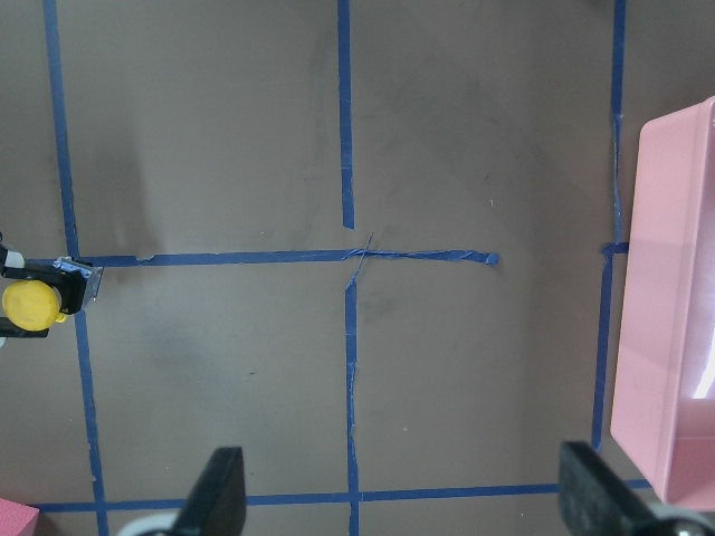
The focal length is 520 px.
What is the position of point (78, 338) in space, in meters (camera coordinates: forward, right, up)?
(0.469, -0.253, -0.063)

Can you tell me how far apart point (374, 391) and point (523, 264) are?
18.0cm

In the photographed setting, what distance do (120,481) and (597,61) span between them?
0.578 meters

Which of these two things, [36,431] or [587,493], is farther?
[36,431]

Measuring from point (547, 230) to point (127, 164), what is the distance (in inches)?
14.69

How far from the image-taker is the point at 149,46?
0.429 meters

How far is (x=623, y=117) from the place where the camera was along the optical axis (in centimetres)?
45.2

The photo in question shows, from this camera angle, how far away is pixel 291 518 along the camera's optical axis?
50.5cm

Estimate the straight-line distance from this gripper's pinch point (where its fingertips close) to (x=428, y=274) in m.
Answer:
0.318

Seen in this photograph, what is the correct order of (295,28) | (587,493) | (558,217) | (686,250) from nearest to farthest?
(587,493), (686,250), (295,28), (558,217)

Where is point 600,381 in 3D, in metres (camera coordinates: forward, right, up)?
(0.492, 0.230, -0.106)

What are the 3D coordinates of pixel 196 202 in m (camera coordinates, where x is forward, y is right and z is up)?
(0.452, -0.142, 0.059)

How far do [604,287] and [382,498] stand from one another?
0.955 feet

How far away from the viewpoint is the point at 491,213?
0.462 metres

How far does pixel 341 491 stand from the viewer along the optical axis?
502mm

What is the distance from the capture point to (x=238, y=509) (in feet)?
0.457

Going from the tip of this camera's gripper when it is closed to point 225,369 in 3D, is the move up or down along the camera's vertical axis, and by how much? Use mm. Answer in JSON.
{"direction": "down", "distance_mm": 34}

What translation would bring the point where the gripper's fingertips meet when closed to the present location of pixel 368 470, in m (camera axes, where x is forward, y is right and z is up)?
(0.339, -0.003, -0.136)

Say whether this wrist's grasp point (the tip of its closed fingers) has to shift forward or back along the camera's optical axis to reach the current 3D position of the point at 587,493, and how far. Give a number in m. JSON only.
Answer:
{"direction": "back", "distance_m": 0.034}

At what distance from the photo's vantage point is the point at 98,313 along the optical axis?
1.527ft

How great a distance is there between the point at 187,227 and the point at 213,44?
15.5 centimetres

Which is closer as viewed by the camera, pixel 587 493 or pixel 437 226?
pixel 587 493

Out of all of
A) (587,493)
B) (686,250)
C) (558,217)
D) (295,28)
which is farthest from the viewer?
(558,217)

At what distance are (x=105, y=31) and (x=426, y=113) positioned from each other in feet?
0.902

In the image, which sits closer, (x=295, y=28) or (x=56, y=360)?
(x=295, y=28)

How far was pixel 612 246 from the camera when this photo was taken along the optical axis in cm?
47.1

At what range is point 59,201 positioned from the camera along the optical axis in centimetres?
44.8
